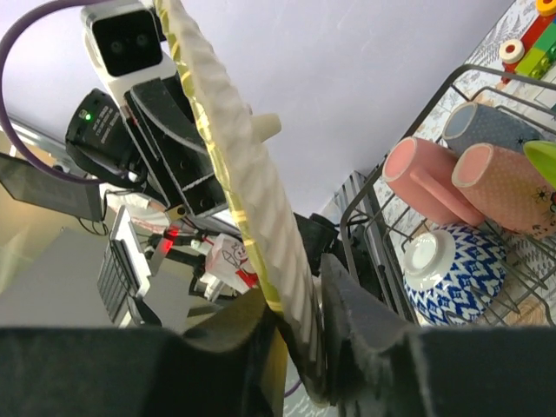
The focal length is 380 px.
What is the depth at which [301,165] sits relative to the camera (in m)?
0.871

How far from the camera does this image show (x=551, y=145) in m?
0.208

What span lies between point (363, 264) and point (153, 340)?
0.591 metres

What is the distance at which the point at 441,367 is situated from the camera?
0.031 m

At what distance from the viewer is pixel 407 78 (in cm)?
75.1

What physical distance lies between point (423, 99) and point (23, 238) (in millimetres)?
2762

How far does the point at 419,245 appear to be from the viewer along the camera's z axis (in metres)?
0.385

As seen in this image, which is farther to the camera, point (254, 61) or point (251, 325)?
point (254, 61)

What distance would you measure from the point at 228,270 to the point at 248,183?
838mm

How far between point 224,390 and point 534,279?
376mm

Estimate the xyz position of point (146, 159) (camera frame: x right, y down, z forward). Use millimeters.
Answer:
(-95, -36, 281)

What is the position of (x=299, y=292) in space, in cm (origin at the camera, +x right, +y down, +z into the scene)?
(0.6, 2.2, 9.8)

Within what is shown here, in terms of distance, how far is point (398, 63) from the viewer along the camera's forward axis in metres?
0.738

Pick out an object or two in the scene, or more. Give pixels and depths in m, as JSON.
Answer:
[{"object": "grey cup", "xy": [484, 126], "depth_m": 0.343}]

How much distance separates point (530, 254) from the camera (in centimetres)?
34.8

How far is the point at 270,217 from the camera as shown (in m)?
0.094

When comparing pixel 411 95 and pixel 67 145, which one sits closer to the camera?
pixel 67 145

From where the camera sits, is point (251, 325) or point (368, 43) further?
point (368, 43)
